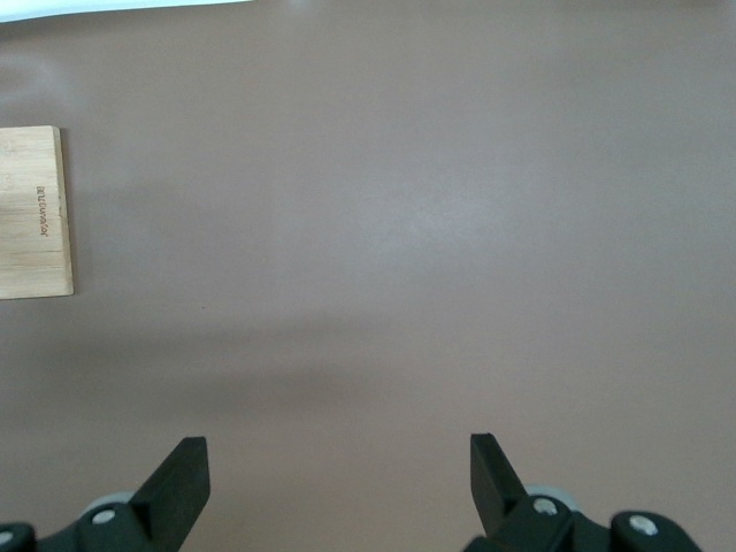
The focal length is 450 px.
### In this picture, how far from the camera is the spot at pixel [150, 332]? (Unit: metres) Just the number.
0.646

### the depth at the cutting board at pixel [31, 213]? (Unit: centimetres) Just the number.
62.4

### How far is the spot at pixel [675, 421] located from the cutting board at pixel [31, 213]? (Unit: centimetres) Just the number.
97.8

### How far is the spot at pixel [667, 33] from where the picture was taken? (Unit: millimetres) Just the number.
624

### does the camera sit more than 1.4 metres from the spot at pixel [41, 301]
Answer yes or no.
No.

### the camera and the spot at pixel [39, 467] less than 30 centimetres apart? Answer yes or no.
No.

